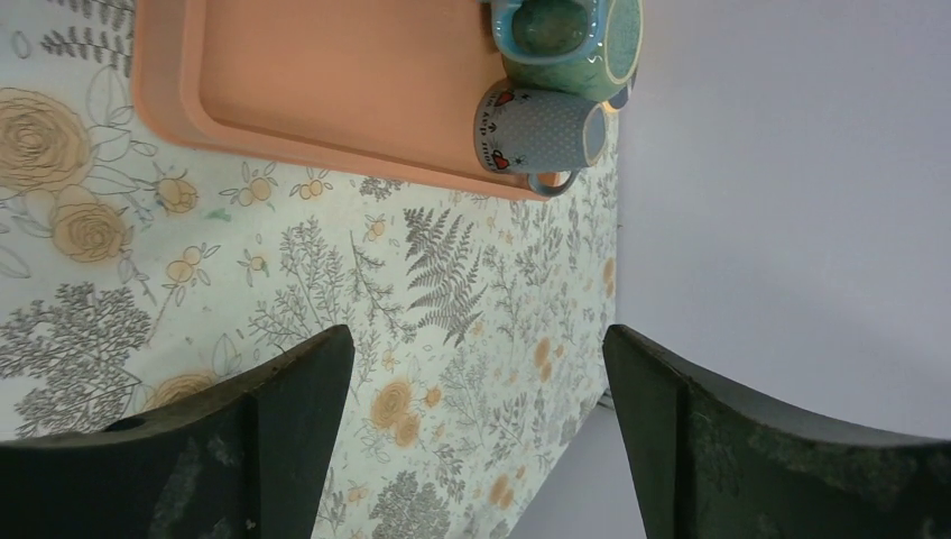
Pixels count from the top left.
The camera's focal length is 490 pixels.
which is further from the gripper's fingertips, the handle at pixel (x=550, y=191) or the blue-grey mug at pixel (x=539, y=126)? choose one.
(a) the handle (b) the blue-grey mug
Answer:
a
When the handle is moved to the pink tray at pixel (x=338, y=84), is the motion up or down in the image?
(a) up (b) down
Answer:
a
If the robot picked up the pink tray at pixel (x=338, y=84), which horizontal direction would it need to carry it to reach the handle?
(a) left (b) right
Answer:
b
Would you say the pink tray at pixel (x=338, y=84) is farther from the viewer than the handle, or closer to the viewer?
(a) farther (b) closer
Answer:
b
